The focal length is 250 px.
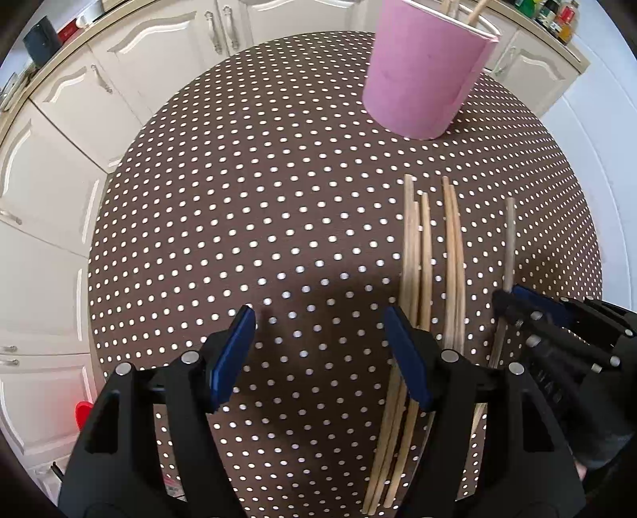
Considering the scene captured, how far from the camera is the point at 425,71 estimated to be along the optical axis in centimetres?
11.3

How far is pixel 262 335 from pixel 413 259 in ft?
0.34

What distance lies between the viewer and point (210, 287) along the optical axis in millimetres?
141

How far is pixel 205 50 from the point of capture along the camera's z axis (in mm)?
442

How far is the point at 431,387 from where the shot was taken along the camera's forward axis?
2.49 inches

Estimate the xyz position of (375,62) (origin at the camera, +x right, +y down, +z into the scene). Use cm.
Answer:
(4.0, -13.3, 13.8)

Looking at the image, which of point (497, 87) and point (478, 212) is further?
point (497, 87)

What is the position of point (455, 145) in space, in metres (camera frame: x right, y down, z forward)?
(0.117, -0.087, 0.176)

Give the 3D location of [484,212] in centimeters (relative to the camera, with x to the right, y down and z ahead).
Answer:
(12.9, -2.7, 16.1)

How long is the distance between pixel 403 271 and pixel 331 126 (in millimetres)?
120

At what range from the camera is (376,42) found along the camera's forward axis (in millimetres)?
124

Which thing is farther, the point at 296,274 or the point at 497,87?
the point at 497,87

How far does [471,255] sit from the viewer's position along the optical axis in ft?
0.50

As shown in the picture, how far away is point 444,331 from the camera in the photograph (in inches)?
5.38

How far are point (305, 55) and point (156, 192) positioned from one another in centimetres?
20.1

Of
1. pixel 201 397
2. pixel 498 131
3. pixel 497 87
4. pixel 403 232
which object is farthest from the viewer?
pixel 497 87

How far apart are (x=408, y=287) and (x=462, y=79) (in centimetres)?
14.0

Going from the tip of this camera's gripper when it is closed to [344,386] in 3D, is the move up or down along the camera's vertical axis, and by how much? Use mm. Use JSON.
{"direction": "down", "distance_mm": 48}

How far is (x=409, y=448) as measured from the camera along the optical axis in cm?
11.5

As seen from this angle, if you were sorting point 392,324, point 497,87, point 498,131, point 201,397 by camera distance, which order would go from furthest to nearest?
point 497,87
point 498,131
point 392,324
point 201,397

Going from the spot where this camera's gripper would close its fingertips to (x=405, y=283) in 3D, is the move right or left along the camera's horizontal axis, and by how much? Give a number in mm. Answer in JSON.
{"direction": "right", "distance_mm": 52}

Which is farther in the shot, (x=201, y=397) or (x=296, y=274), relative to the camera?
(x=296, y=274)

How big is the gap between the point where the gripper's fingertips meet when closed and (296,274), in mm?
27

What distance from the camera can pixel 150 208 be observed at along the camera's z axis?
0.15 m

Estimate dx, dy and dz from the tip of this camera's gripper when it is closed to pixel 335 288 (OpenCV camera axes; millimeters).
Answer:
(9, -10, 13)

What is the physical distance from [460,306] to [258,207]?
0.487 ft

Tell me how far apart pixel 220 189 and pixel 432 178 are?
6.07 inches
